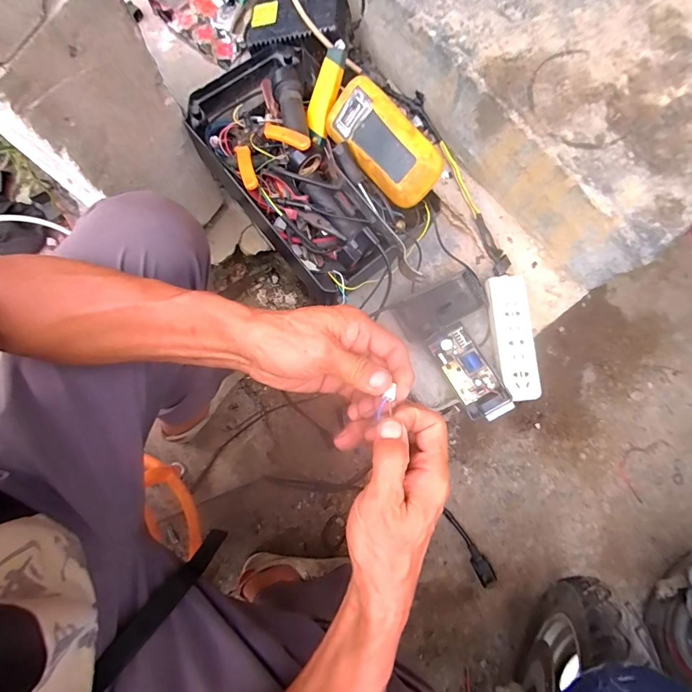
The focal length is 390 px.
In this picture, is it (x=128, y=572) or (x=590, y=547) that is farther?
(x=590, y=547)

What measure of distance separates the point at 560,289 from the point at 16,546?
27.67 inches

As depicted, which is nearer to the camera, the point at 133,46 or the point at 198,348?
the point at 198,348

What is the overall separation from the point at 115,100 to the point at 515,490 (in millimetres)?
894

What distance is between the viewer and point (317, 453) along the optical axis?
79.5 cm

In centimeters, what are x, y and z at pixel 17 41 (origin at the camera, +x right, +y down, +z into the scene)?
(-27.8, -25.7, 33.2)

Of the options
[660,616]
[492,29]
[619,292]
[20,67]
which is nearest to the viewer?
[20,67]

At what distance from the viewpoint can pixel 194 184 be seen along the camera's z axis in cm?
62.9

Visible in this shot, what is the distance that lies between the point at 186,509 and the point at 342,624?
498 millimetres

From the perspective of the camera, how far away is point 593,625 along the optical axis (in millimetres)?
504

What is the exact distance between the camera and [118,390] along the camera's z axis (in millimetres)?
435

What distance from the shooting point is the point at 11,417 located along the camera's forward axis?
0.388m

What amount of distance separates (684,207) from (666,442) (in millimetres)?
546

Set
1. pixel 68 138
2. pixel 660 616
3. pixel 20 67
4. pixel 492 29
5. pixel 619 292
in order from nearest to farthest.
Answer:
pixel 20 67
pixel 68 138
pixel 492 29
pixel 660 616
pixel 619 292

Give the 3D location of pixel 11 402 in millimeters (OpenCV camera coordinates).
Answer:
(-327, 56, 385)

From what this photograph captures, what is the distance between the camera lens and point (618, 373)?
0.837 m

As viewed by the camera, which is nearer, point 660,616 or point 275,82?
point 275,82

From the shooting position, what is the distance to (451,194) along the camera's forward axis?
0.632m

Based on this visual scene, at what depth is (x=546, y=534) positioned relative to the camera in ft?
2.556

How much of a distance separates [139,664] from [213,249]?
0.610 m

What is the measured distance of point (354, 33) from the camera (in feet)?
2.035

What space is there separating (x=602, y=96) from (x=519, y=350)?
1.159 feet

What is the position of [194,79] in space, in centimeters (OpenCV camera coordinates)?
(-25.0, -43.7, 64.6)
